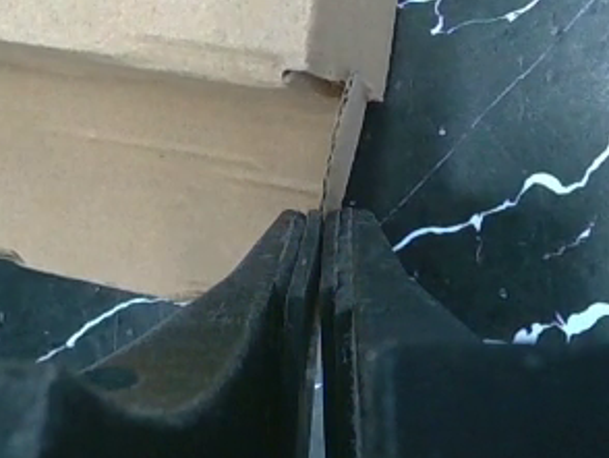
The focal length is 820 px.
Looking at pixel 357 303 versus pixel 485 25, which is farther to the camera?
pixel 485 25

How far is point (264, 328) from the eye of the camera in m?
0.094

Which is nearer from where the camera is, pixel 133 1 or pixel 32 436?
pixel 32 436

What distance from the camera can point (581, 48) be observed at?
0.540 ft

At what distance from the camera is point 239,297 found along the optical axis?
3.98 inches

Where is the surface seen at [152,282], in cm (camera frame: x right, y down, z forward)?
(-3.4, 1.2, 18.8)

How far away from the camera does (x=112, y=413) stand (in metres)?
0.046

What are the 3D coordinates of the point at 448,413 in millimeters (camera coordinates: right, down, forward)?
(7, 8, 38)

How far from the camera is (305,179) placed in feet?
0.556

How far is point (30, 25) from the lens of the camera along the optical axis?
145mm

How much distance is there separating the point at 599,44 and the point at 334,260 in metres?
0.082

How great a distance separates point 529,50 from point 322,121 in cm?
4.7

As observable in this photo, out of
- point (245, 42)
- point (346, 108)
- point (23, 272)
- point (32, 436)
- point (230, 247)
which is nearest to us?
point (32, 436)

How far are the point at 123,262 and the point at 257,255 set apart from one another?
78 millimetres

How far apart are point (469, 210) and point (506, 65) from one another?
0.106ft

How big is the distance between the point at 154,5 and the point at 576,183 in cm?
9.2

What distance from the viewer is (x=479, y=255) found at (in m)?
0.175

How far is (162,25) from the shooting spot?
0.447 ft

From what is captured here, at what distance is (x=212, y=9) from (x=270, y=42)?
12 millimetres

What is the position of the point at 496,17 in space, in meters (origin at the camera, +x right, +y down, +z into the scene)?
(0.041, -0.045, 0.170)

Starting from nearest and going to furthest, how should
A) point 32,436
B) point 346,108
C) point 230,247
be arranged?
point 32,436, point 346,108, point 230,247

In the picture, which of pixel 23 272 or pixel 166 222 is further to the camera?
pixel 23 272

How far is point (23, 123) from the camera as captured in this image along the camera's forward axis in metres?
0.194
